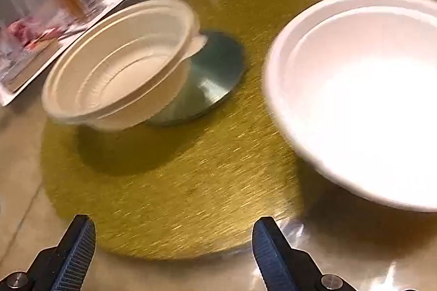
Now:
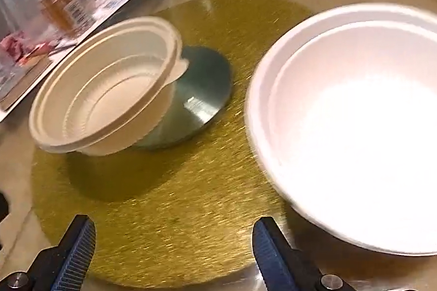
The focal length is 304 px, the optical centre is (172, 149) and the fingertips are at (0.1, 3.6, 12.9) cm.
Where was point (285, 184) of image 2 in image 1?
[306, 147]
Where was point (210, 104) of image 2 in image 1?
[222, 84]
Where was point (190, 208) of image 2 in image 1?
[206, 179]
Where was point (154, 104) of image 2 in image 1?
[169, 81]
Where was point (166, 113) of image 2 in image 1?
[180, 91]
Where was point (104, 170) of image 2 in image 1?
[116, 145]
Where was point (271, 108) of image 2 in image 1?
[289, 77]
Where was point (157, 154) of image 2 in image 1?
[170, 129]
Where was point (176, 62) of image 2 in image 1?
[193, 39]
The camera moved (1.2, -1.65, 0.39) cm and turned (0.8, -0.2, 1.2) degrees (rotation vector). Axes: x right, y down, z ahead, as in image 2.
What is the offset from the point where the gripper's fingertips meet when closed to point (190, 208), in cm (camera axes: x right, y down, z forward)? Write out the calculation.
Match in image 1: (206, 179)
Lens distortion: small
Without the rotation = (206, 179) rotated by (-0.8, 0.2, -1.2) degrees = (208, 183)
Disparity in y = 183 − 208 = -25 px
Pixels from centre = 183 − 149 = 34 px
Depth = (focal length × move down − pixels from centre × move ahead) ÷ disparity = (304 × (-1.65) − 34 × 0.39) ÷ (-25) = (-501.6 − 13.26) ÷ (-25) = -514.86 ÷ (-25) = 20.6 cm
Right of the camera = (x − centre x) × depth ÷ focal length = (190 − 172) × 20.6 ÷ 304 = 1.2 cm
Down from the camera = (y − centre y) × depth ÷ focal length = (208 − 149) × 20.6 ÷ 304 = 4.0 cm
Offset = (right, down, depth) − fingertips = (1.2, 4.0, 20.6) − (0.1, 3.6, 12.9) = (1.1, 0.4, 7.7) cm
Would closing now pinch that exact spot? no
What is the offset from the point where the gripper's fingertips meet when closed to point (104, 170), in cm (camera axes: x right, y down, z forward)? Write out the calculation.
Match in image 1: (116, 145)
Lens distortion: small
Without the rotation = (116, 145) rotated by (-0.8, 0.2, -1.2) degrees = (117, 150)
Disparity in y = 150 − 170 = -20 px
Pixels from centre = 150 − 149 = 1 px
Depth = (focal length × move down − pixels from centre × move ahead) ÷ disparity = (304 × (-1.65) − 1 × 0.39) ÷ (-20) = (-501.6 − 0.39) ÷ (-20) = -501.99 ÷ (-20) = 25.1 cm
Right of the camera ≈ -5.8 cm
Down from the camera ≈ 1.8 cm
Offset = (right, down, depth) − fingertips = (-5.8, 1.8, 25.1) − (0.1, 3.6, 12.9) = (-5.9, -1.8, 12.2) cm
Would closing now pinch that exact spot? no
